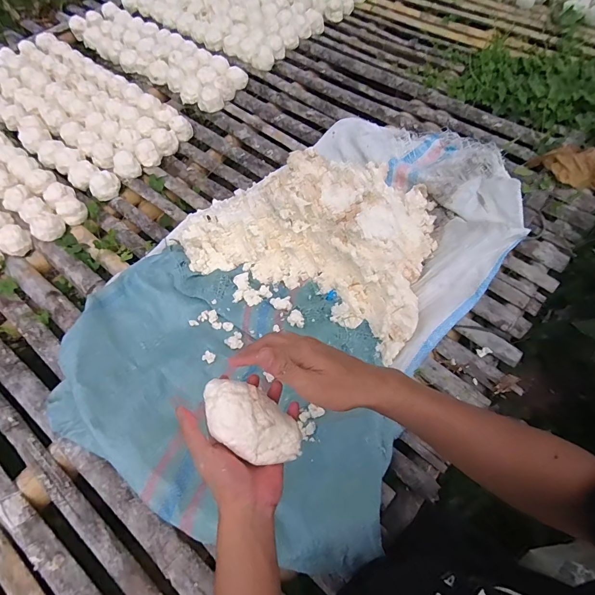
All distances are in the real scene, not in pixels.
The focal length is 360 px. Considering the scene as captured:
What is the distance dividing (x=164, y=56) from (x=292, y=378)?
4.032 ft

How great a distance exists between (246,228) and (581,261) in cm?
99.6

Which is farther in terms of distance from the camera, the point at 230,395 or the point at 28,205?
the point at 28,205

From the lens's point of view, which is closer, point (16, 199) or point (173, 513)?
point (173, 513)

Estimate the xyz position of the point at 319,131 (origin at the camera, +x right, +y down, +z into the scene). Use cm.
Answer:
(6.4, -47.7, 103.7)

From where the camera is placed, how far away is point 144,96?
1.080m

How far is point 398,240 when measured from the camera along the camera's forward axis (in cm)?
73.1

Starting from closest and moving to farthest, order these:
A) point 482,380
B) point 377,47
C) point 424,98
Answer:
point 482,380
point 424,98
point 377,47

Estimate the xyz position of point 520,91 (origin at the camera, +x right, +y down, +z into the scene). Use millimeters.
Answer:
(589, -545, 955)

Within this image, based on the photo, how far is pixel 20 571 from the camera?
59.3 centimetres

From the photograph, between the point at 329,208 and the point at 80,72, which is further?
the point at 80,72

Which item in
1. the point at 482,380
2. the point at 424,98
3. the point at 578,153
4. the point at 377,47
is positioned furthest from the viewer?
the point at 377,47

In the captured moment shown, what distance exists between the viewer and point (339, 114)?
1044mm

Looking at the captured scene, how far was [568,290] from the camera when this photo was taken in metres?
1.145

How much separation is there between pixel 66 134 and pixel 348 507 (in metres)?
1.156

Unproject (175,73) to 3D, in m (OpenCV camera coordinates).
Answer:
(-0.372, -0.685, 1.107)

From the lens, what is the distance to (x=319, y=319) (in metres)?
0.759

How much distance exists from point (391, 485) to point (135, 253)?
2.462 ft

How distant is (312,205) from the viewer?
2.435 ft

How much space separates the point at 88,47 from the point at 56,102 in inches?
14.21

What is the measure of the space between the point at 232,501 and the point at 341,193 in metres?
0.584

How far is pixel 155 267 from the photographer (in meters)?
0.805

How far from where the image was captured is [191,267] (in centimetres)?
81.7
